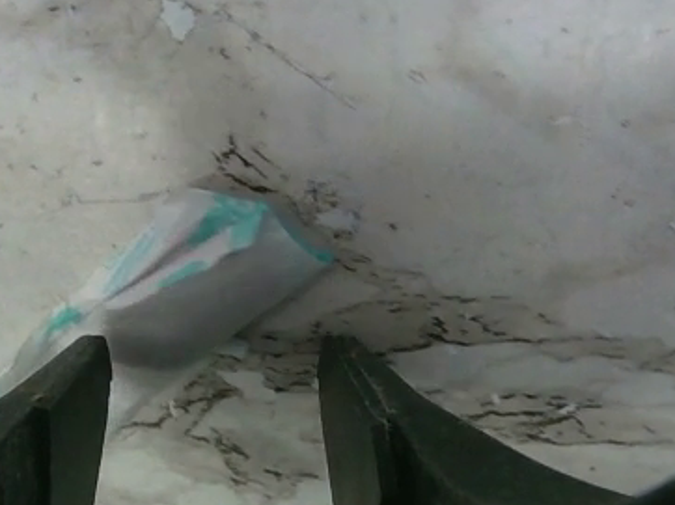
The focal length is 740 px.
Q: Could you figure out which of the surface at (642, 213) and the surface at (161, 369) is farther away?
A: The surface at (161, 369).
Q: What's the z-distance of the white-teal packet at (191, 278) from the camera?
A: 14.0 cm.
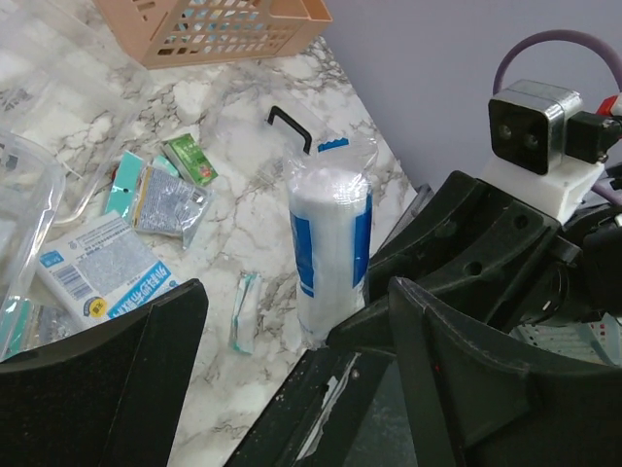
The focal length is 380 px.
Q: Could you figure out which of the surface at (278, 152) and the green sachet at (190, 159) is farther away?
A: The surface at (278, 152).
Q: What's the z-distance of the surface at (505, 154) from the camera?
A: 22.1 cm.
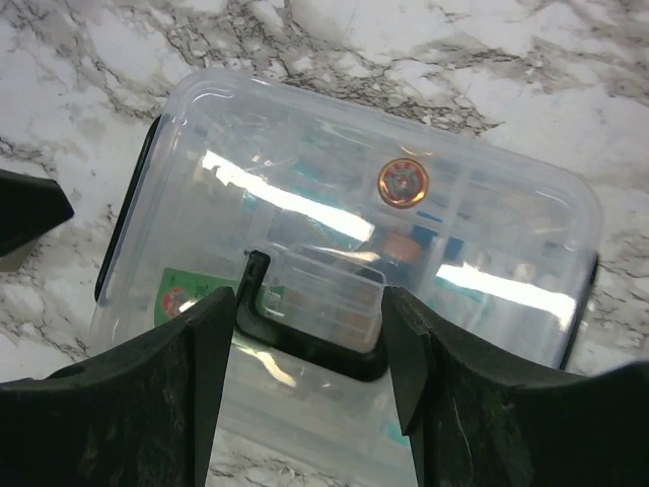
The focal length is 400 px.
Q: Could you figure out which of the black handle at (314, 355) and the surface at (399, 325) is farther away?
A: The black handle at (314, 355).
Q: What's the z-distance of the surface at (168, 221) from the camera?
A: 20.0 cm.
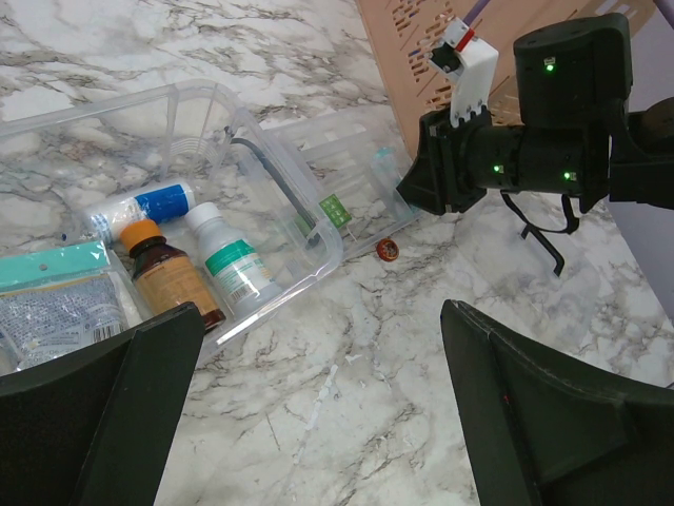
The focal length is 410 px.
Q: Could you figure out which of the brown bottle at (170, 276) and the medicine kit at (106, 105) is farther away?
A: The medicine kit.
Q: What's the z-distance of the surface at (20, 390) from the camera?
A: 7.0 cm.
